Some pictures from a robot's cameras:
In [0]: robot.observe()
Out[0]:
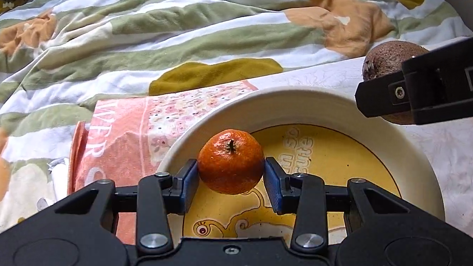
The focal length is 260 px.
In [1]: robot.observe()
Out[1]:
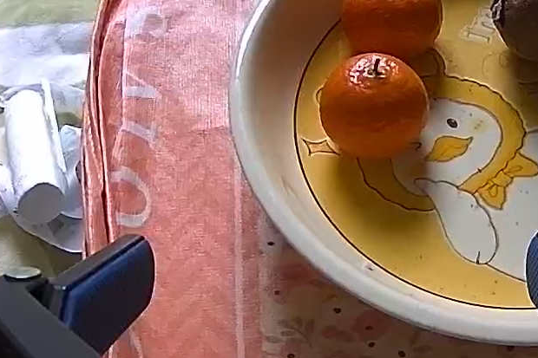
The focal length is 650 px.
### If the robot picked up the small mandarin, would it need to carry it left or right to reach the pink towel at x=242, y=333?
left

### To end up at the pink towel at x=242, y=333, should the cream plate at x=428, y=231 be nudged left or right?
left

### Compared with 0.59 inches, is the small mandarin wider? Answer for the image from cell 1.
yes

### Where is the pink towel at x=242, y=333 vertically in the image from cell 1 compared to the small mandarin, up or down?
down

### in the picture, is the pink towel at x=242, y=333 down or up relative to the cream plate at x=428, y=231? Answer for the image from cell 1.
down

